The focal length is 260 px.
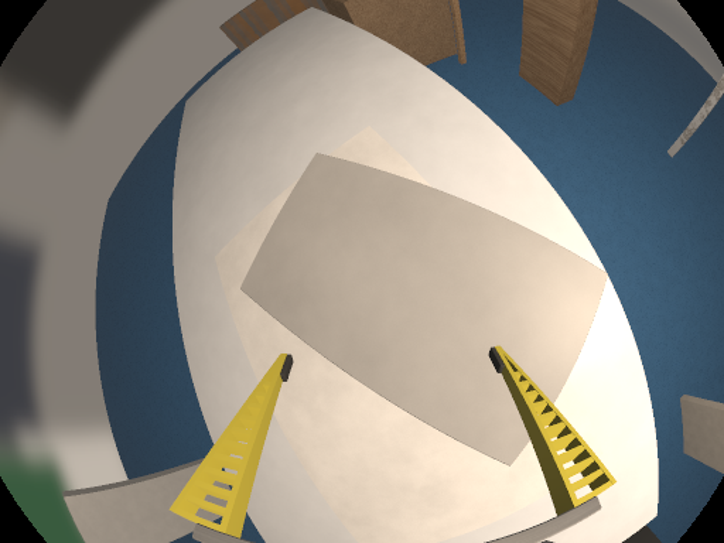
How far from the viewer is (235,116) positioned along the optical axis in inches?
16.16

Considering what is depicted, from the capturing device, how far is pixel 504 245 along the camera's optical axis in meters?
0.15

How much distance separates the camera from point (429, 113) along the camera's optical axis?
25.9 centimetres

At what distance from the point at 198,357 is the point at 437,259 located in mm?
343

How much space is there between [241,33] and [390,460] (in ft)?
5.08

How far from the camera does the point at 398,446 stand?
0.20m

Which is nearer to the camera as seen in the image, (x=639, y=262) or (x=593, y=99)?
(x=639, y=262)

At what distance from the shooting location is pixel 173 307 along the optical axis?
1.55 meters

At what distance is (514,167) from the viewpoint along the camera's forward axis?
214 mm

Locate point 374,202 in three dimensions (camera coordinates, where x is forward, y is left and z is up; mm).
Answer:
(185, -9, 50)

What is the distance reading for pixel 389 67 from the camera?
300 mm

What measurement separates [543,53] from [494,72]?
0.39 meters

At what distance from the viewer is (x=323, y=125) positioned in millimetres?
311

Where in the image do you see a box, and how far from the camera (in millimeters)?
(424,297), 158 millimeters

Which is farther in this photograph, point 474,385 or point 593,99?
point 593,99

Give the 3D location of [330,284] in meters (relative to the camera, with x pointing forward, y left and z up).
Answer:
(0.183, 0.023, -0.010)

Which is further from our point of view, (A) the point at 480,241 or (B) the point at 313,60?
(B) the point at 313,60

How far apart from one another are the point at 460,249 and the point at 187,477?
5.826 feet
